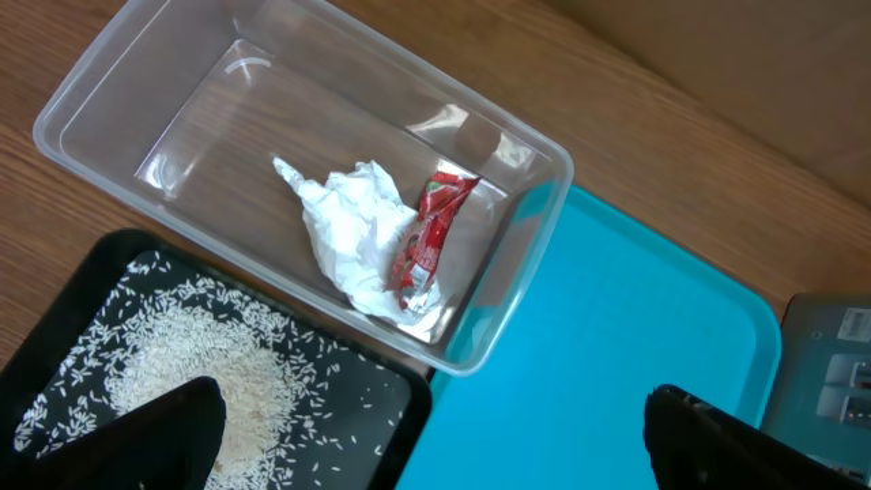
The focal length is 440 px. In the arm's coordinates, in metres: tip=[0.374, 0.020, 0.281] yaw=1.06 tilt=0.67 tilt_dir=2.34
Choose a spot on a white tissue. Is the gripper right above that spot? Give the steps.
White tissue: pixel (358, 218)
Spot straight below the gripper: (360, 347)
Gap right in the image ≈ -0.008 m
Gap up in the image ≈ 0.100 m
Image right, in the arm's axes = (cos(yaw), sin(yaw)) = (cos(1.06), sin(1.06)) = (0.489, 0.872)
Image up, in the arm's axes = (-sin(yaw), cos(yaw)) = (-0.872, 0.489)
Move = gap right × image right + gap up × image up = -0.008 × (0.489, 0.872) + 0.100 × (-0.872, 0.489) = (-0.091, 0.042) m
Goal = tip + move = (0.374, 0.020) + (-0.091, 0.042) = (0.283, 0.062) m
Distance to move = √((-0.091)² + 0.042²) = 0.100 m
Lined up (within 0.02 m)? 0.100 ≥ 0.02, so no
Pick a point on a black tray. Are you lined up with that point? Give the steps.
Black tray: pixel (29, 376)
Spot straight below the gripper: (360, 347)
Gap right in the image ≈ -0.234 m
Gap up in the image ≈ -0.021 m
Image right, in the arm's axes = (cos(yaw), sin(yaw)) = (cos(1.06), sin(1.06)) = (0.489, 0.872)
Image up, in the arm's axes = (-sin(yaw), cos(yaw)) = (-0.872, 0.489)
Move = gap right × image right + gap up × image up = -0.234 × (0.489, 0.872) + (-0.021) × (-0.872, 0.489) = (-0.096, -0.214) m
Goal = tip + move = (0.374, 0.020) + (-0.096, -0.214) = (0.278, -0.194) m
Distance to move = √((-0.096)² + (-0.214)²) = 0.235 m
Lined up (within 0.02 m)? 0.235 ≥ 0.02, so no
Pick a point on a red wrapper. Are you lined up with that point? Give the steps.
Red wrapper: pixel (449, 188)
Spot straight below the gripper: (360, 347)
Gap right in the image ≈ 0.072 m
Gap up in the image ≈ 0.138 m
Image right, in the arm's axes = (cos(yaw), sin(yaw)) = (cos(1.06), sin(1.06)) = (0.489, 0.872)
Image up, in the arm's axes = (-sin(yaw), cos(yaw)) = (-0.872, 0.489)
Move = gap right × image right + gap up × image up = 0.072 × (0.489, 0.872) + 0.138 × (-0.872, 0.489) = (-0.085, 0.130) m
Goal = tip + move = (0.374, 0.020) + (-0.085, 0.130) = (0.289, 0.150) m
Distance to move = √((-0.085)² + 0.130²) = 0.155 m
Lined up (within 0.02 m)? 0.155 ≥ 0.02, so no
